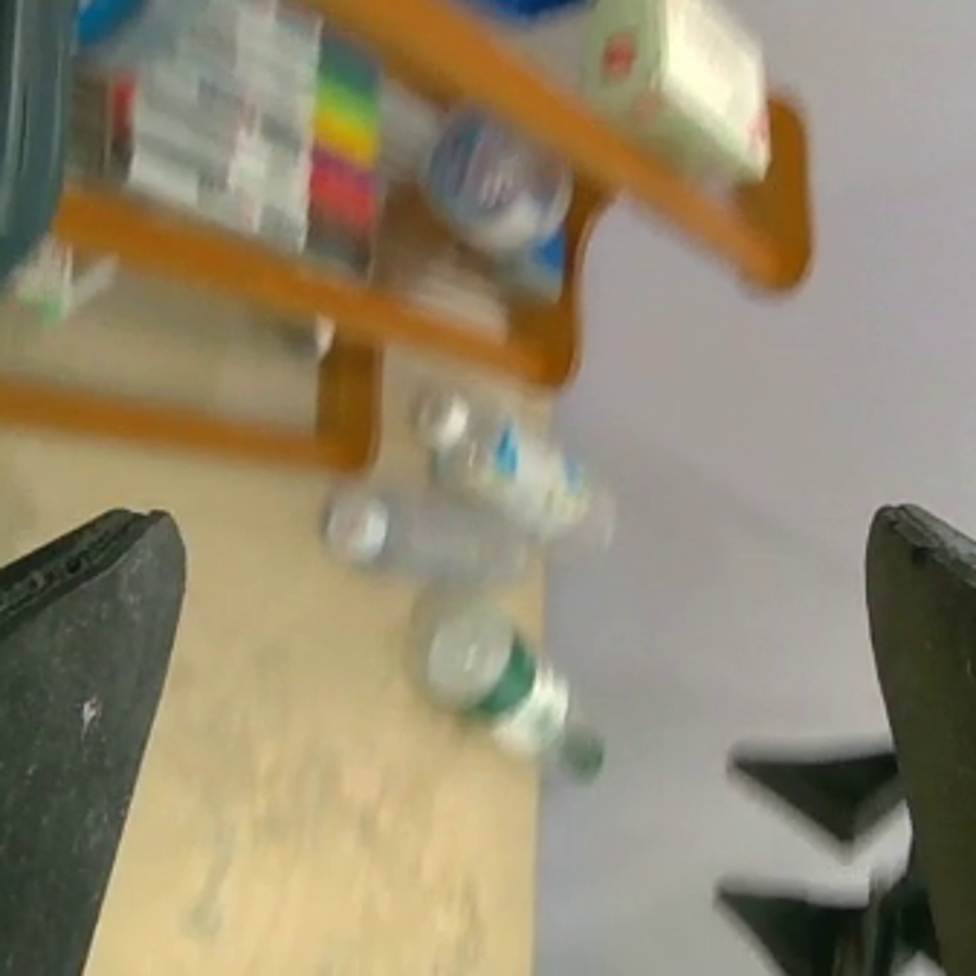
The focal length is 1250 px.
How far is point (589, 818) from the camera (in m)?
0.962
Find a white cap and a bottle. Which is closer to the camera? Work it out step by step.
White cap: at (354, 528), depth ≈ 74.0 cm
Bottle: at (490, 684), depth ≈ 82.5 cm
Depths: 74.0 < 82.5
Closer to the camera: white cap
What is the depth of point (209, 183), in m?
0.455
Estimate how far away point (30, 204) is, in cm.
17.0
